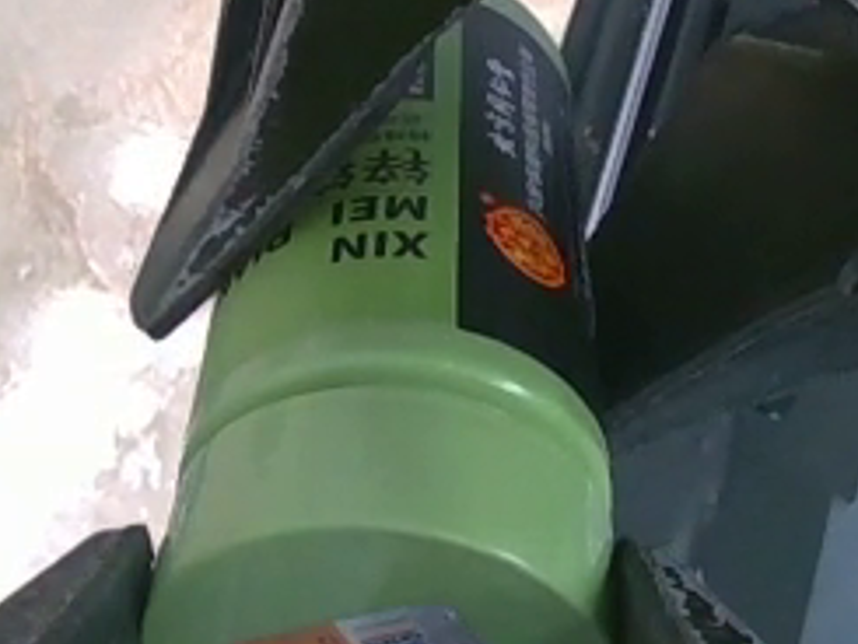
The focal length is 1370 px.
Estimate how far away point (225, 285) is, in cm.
16.6
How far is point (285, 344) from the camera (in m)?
0.14
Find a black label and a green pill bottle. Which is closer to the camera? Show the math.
Black label: pixel (520, 264), depth ~ 15.8 cm
Green pill bottle: pixel (379, 621), depth ~ 13.3 cm
Compare the depths: 13.3 < 15.8
Closer to the camera: green pill bottle
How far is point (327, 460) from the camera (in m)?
0.13
